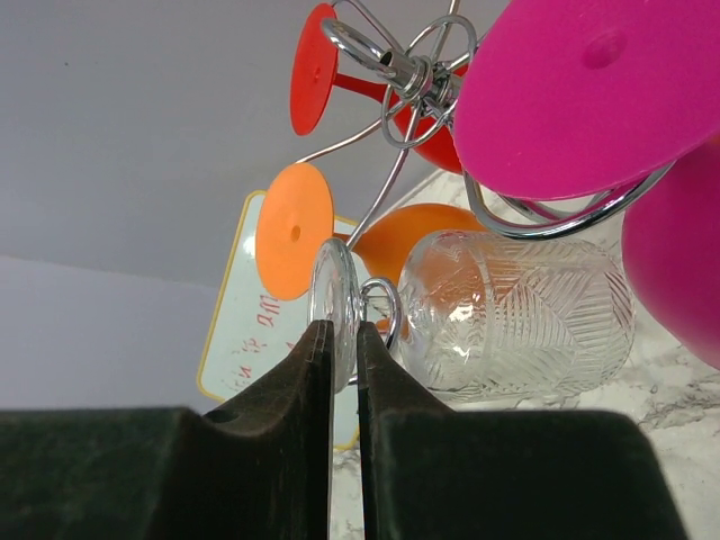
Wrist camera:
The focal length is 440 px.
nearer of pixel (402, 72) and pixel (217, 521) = Pixel (217, 521)
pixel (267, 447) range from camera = 2 inches
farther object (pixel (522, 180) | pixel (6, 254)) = Pixel (6, 254)
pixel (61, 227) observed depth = 30 inches
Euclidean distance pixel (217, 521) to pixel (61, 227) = 35 inches
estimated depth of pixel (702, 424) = 13 inches
